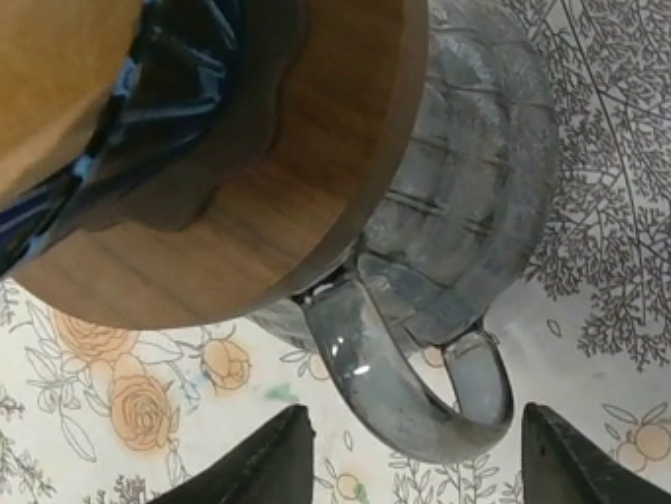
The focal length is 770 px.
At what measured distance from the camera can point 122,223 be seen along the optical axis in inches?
5.39

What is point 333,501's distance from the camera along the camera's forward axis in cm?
24.0

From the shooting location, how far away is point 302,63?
0.122 metres

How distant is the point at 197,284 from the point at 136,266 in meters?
0.013

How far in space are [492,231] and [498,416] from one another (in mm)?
49

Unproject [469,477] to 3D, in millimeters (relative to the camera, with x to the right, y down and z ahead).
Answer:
(40, 67, 221)

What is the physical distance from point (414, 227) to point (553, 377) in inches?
2.86

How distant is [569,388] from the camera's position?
209 mm

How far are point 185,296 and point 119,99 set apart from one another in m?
0.055

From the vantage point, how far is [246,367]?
255 millimetres

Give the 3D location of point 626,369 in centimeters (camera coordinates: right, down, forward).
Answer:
(8.0, 3.2, 20.2)

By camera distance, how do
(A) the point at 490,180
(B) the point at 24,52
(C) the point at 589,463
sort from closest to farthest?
(B) the point at 24,52, (C) the point at 589,463, (A) the point at 490,180

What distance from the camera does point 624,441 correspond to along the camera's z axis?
7.94 inches

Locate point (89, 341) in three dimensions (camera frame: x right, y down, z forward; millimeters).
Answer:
(-87, 32, 283)

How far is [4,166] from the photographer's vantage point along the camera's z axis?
0.262 ft

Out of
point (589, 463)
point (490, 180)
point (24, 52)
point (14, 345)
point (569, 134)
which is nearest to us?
point (24, 52)

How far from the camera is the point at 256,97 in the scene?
0.125 meters

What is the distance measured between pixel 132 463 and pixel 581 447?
0.199 meters

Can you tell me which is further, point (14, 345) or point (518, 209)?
point (14, 345)

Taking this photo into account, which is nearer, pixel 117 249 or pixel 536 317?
pixel 117 249

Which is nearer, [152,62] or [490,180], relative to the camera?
[152,62]

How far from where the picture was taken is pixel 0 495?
0.301 meters
